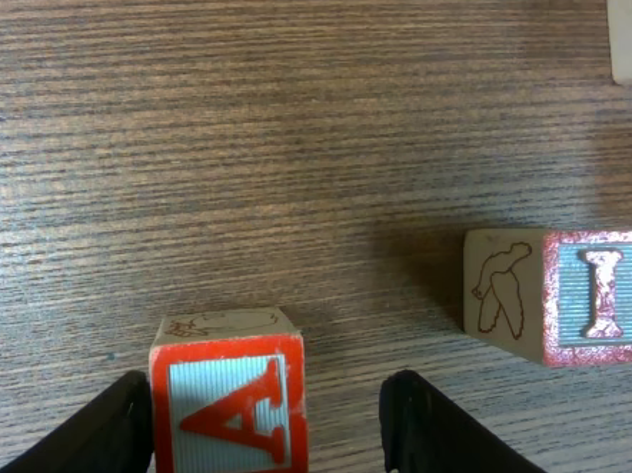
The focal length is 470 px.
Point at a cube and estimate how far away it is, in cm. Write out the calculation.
Pixel: (228, 395)
Edge pixels: (153, 401), (303, 394)
Size in the image = √((303 - 153)² + (401 - 394)²) = 150 px
Real size ≈ 2.8 cm
Distance = focal length · real size / size in the image = 470 · 2.8 / 150 = 8.8 cm
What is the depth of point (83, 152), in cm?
11.5
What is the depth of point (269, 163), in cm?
12.2
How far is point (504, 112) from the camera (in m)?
0.13
